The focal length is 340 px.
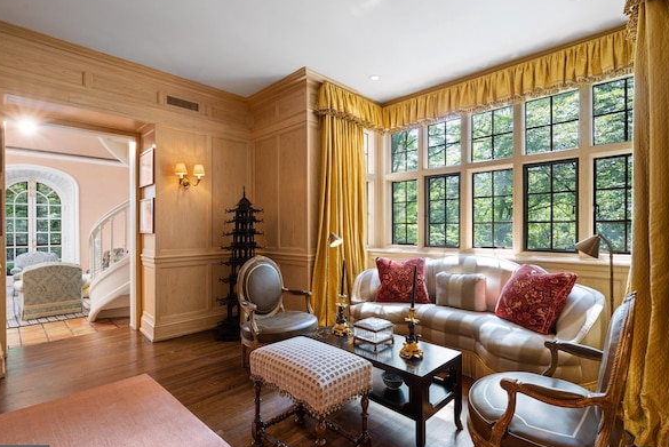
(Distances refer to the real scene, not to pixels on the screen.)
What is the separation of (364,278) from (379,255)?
70 centimetres

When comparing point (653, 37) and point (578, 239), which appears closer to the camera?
point (653, 37)

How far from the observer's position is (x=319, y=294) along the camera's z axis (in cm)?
388

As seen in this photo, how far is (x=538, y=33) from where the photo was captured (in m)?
2.99

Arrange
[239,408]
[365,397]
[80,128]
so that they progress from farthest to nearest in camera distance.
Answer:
[80,128] → [239,408] → [365,397]

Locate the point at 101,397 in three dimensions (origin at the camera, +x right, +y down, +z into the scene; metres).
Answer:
(-1.72, 1.29, 2.49)

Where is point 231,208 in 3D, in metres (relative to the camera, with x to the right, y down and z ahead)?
(-1.35, -0.19, 4.43)

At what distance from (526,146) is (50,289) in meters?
6.56

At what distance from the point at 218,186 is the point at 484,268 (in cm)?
324

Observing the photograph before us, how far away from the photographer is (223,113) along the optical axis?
4320 mm

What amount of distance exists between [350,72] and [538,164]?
2.22 metres

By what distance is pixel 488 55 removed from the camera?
3356mm

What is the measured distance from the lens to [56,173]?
753cm

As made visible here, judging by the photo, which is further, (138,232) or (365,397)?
(138,232)

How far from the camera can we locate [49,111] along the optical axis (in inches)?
130

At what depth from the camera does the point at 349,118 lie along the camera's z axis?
4.11 metres

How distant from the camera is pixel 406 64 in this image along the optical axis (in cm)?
355

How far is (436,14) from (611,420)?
9.31 ft

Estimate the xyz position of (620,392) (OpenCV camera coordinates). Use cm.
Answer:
(107, 64, 125)

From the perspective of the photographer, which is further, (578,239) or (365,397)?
(578,239)

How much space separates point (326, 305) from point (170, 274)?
1.83 meters

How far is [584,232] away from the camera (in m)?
3.16

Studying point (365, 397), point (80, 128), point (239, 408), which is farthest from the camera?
point (80, 128)
